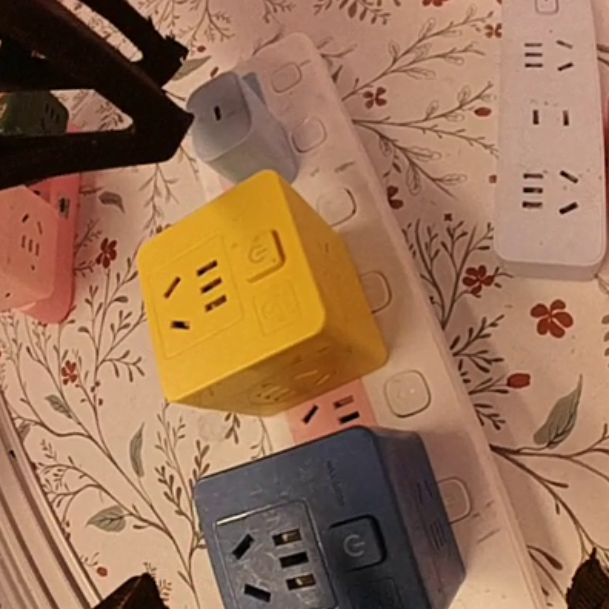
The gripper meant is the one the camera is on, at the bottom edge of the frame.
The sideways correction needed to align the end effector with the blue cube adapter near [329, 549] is 0.9 centimeters left.
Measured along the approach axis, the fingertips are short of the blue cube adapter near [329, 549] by 3.1 centimeters.
